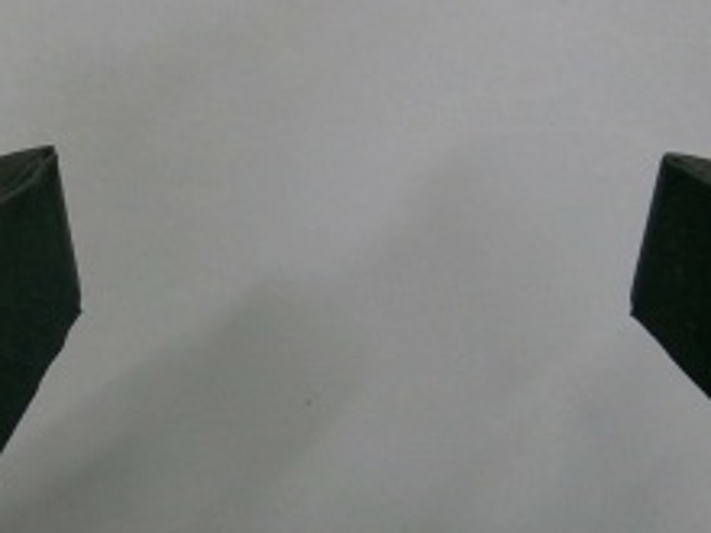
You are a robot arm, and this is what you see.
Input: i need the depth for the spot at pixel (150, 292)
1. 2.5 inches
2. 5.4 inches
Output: 2
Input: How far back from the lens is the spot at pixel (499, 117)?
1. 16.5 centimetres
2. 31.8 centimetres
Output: 1
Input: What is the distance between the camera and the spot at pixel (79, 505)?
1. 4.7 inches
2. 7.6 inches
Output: 1
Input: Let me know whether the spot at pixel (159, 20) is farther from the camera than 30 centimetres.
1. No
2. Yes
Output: 1
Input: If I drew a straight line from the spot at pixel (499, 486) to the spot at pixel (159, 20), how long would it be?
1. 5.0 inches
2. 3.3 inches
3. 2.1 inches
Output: 1
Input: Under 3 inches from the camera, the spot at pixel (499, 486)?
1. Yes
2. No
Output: 2
